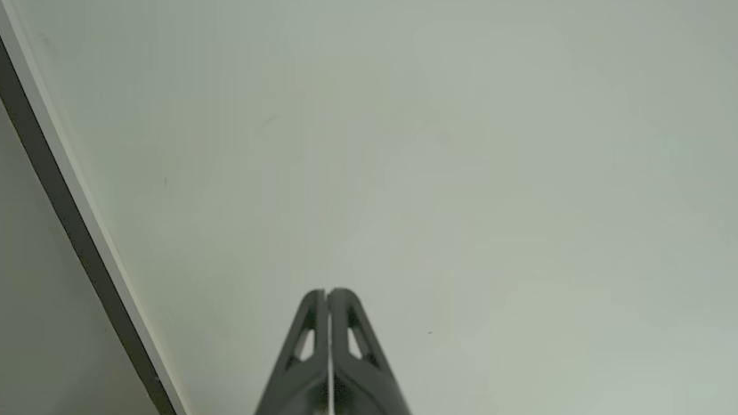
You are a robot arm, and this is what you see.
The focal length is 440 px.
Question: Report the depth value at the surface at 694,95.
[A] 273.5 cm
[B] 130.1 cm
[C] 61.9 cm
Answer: C

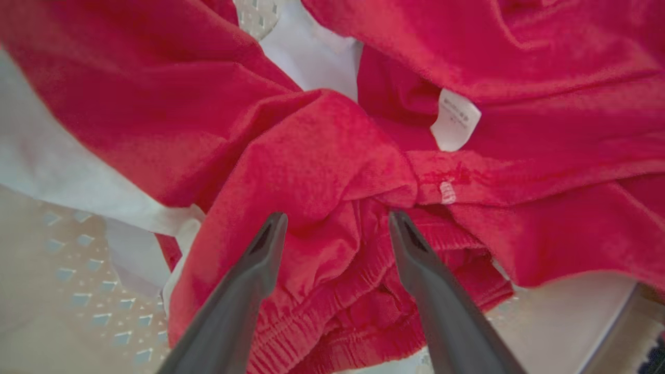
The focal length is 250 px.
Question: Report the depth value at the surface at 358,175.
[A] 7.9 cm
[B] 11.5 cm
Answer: B

